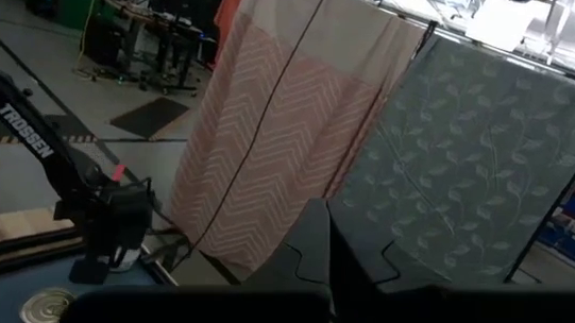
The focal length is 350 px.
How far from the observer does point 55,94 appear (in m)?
3.26

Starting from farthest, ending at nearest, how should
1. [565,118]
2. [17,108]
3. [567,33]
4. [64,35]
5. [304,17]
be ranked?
[64,35] > [567,33] > [304,17] > [565,118] > [17,108]

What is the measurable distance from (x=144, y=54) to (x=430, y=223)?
4.40 meters

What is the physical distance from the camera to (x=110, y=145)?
9.393ft

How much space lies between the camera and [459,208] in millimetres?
1675

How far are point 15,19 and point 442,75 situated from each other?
5362mm

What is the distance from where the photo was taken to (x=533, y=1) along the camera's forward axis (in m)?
3.94

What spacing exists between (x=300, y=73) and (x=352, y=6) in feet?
1.36

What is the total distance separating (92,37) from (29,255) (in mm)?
4518

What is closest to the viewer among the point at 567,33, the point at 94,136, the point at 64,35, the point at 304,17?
the point at 304,17

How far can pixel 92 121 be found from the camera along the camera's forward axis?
308.0 cm

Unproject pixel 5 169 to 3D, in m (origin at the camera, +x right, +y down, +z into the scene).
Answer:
(-1.771, 0.050, 2.196)

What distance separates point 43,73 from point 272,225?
3.05 metres

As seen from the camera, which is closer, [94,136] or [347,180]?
[347,180]

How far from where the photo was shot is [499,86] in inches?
60.71

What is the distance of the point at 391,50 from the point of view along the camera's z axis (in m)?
1.73

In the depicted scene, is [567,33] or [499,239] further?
[567,33]

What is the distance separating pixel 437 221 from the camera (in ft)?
5.67

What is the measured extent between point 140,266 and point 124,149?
2351mm

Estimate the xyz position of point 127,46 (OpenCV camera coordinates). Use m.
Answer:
(-2.061, -1.481, 4.440)

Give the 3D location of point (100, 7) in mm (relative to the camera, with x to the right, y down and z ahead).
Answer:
(-2442, -2004, 4494)

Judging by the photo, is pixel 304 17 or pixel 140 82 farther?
pixel 140 82

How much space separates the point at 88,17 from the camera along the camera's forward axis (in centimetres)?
451.2
